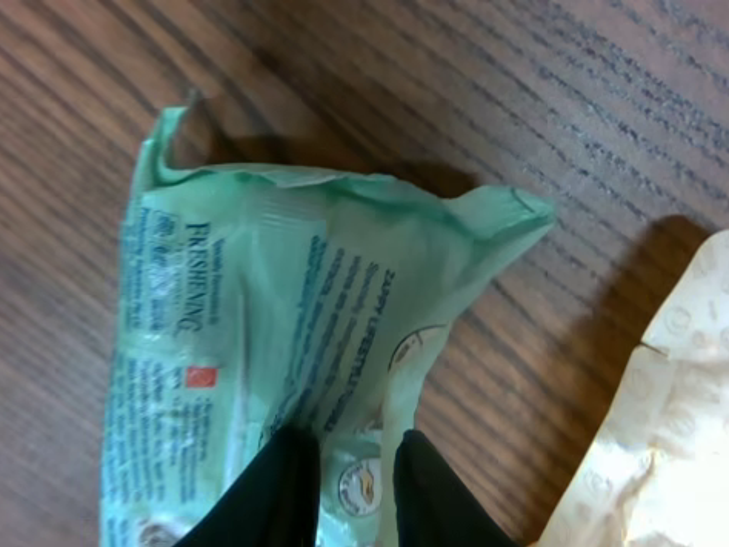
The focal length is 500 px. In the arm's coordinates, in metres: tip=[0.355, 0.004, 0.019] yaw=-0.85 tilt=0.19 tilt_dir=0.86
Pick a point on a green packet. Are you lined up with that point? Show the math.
Green packet: at (305, 271)
Going straight down, the gripper lands at: (347, 454)
Offset right in the picture ~ -0.007 m
Offset up in the picture ~ 0.038 m
Picture right, in the arm's axes = (cos(yaw), sin(yaw)) = (cos(-0.85), sin(-0.85)) = (0.660, -0.751)
Picture up, in the arm's axes = (-sin(yaw), cos(yaw)) = (0.751, 0.660)
Move = offset right * picture right + offset up * picture up = -0.007 * (0.660, -0.751) + 0.038 * (0.751, 0.660) = (0.024, 0.030) m
Target = tip + move = (0.355, 0.004) + (0.024, 0.030) = (0.379, 0.034) m
Distance to move = sqrt(0.024**2 + 0.030**2) = 0.038 m
Lined up (within 0.02 m)? 0.038 >= 0.02, so no
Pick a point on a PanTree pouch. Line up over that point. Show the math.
PanTree pouch: at (708, 475)
Going straight down, the gripper lands at: (347, 454)
Offset right in the picture ~ 0.068 m
Offset up in the picture ~ -0.003 m
Picture right, in the arm's axes = (cos(yaw), sin(yaw)) = (cos(-0.85), sin(-0.85)) = (0.660, -0.751)
Picture up, in the arm's axes = (-sin(yaw), cos(yaw)) = (0.751, 0.660)
Move = offset right * picture right + offset up * picture up = 0.068 * (0.660, -0.751) + (-0.003) * (0.751, 0.660) = (0.043, -0.053) m
Target = tip + move = (0.355, 0.004) + (0.043, -0.053) = (0.398, -0.049) m
Distance to move = sqrt(0.043**2 + (-0.053)**2) = 0.068 m
Lined up already (within 0.02 m)? 0.068 >= 0.02, so no
